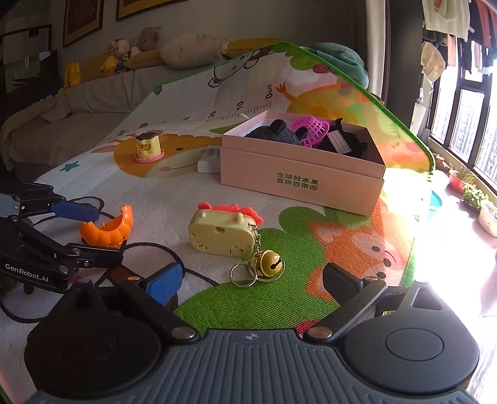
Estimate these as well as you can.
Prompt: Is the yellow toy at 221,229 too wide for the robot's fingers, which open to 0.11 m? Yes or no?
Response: No

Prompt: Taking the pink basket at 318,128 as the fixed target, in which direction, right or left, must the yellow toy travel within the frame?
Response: Right

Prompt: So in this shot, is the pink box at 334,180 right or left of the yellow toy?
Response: Right

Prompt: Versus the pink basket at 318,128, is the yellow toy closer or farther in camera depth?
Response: Closer

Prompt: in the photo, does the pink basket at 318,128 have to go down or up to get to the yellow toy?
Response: Down

